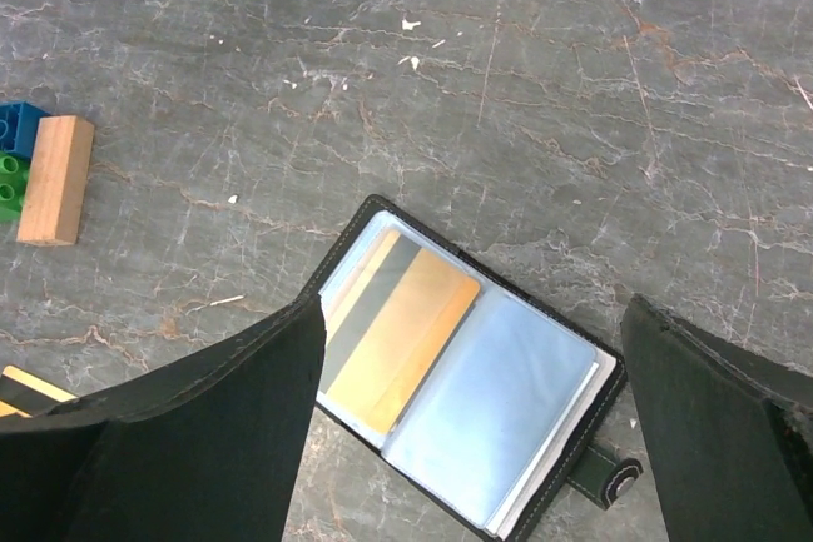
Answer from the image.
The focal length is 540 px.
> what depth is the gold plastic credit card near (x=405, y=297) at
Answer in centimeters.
26.6cm
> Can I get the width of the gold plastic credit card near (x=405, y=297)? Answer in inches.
2.3in
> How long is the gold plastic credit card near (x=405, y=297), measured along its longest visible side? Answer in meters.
0.086m
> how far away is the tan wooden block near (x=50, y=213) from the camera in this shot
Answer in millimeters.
300mm
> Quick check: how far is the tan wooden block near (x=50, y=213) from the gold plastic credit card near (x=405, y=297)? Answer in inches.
8.3in
